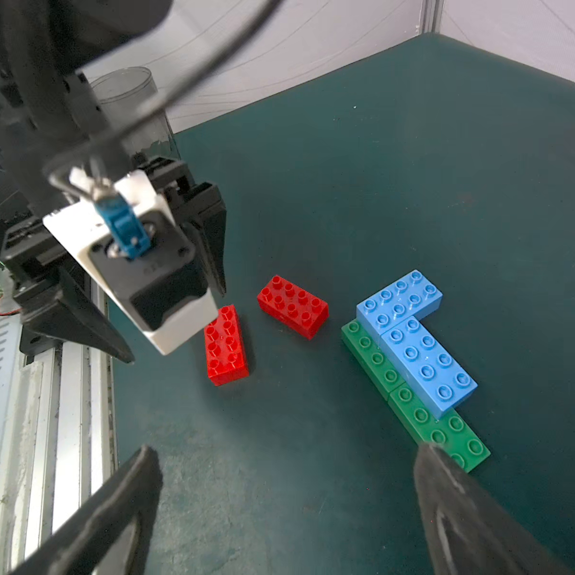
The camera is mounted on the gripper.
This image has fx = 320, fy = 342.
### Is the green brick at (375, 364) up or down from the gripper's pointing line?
down

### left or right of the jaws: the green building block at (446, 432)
right

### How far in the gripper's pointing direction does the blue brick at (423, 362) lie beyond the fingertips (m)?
0.131 m

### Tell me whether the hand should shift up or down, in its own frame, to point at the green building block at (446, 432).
down

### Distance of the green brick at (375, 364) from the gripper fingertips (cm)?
18.7 cm

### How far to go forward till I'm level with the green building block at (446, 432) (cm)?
10.2 cm

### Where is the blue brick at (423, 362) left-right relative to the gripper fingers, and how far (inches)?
4.4 in to the right

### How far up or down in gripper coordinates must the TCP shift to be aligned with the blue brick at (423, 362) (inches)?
2.7 in down

